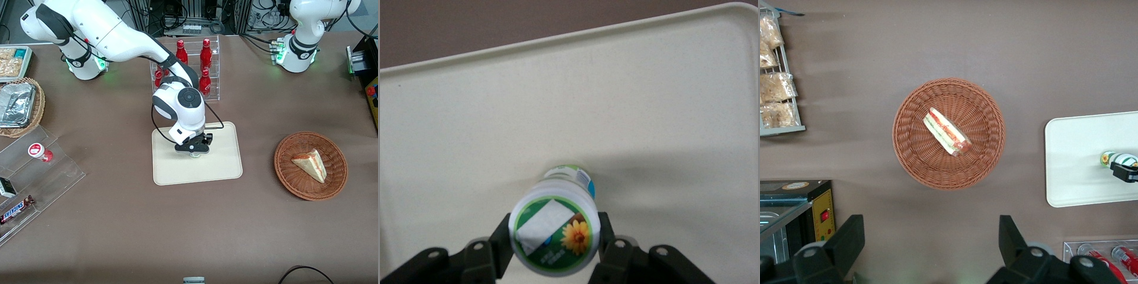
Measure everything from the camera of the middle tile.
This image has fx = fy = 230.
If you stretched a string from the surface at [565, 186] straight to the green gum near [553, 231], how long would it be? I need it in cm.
The distance is about 2.6cm.
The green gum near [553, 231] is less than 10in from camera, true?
yes
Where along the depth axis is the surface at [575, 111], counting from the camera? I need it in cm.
I'd estimate 20.6cm.
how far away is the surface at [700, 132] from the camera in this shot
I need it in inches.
Roughly 8.0in from the viewpoint.
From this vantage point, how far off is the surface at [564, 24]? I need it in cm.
It's roughly 20.1cm from the lens.
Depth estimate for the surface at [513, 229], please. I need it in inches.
The camera is 5.1in from the surface at [513, 229].
